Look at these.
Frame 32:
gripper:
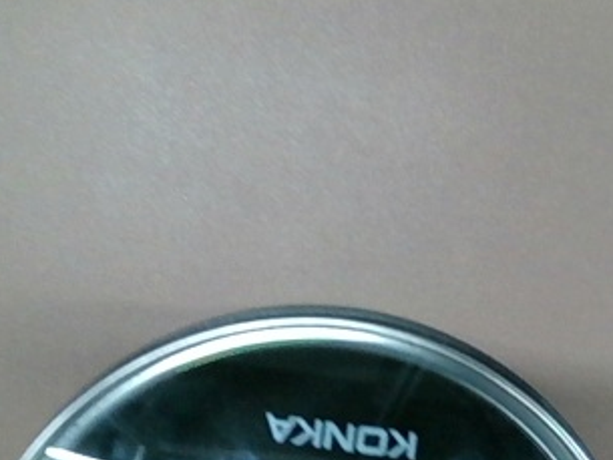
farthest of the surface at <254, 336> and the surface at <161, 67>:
surface at <161, 67>
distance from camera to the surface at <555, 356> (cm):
27.2
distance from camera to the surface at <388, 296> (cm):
27.4
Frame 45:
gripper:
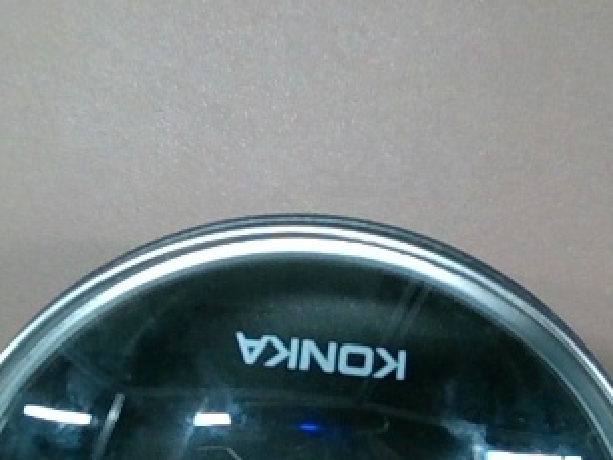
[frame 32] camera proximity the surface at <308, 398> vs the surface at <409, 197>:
surface at <308, 398>
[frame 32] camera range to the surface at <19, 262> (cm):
27.8
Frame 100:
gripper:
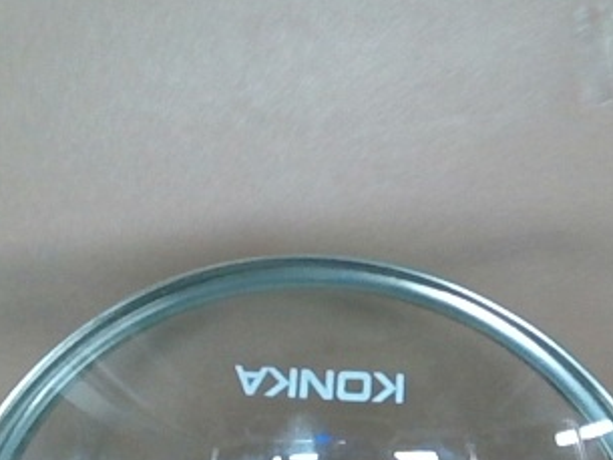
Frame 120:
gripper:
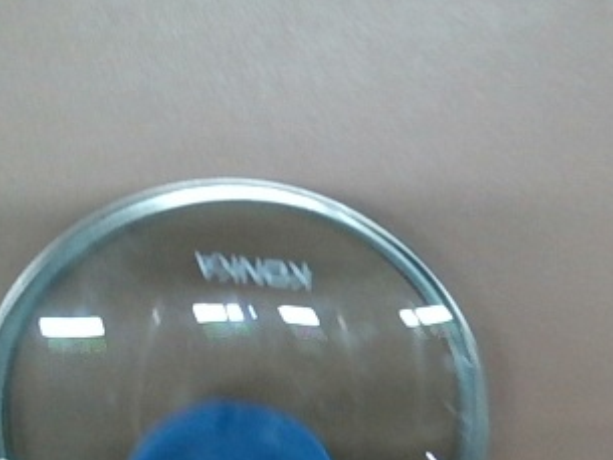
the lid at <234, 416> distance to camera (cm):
21.3
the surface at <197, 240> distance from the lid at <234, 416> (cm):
6.7
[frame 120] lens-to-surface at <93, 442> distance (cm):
26.5
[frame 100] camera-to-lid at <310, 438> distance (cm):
21.8
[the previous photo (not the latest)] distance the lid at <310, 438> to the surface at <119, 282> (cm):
7.5
